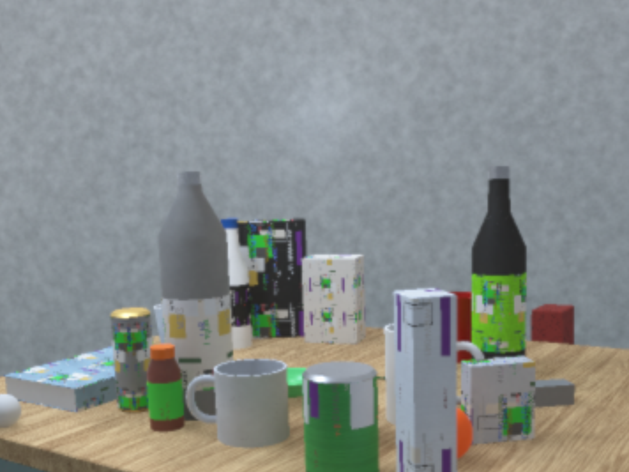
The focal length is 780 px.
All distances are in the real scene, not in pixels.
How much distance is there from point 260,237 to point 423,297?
32.82 inches

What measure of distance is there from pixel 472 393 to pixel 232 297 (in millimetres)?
620

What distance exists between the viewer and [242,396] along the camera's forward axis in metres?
0.856

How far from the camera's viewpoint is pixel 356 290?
138.4 cm

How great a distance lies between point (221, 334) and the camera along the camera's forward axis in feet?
3.188

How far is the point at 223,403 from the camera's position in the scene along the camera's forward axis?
0.868 m

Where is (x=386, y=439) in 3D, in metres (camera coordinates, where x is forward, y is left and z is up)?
(0.878, -0.082, -0.231)

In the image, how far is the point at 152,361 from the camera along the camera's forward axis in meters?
0.927

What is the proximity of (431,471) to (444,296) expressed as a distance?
0.151 meters

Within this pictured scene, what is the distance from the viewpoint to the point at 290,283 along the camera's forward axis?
4.808 ft

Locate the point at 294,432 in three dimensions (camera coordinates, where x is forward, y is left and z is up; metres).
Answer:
(0.911, 0.024, -0.233)

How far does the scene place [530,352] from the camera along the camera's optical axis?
1.288 metres

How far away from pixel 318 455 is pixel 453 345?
0.183m

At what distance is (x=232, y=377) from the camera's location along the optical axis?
33.75 inches

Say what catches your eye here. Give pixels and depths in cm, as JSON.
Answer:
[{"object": "can", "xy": [341, 423], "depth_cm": 72.9}, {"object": "bottle", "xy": [195, 289], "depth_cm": 95.2}, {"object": "mug", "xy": [246, 402], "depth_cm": 85.6}]
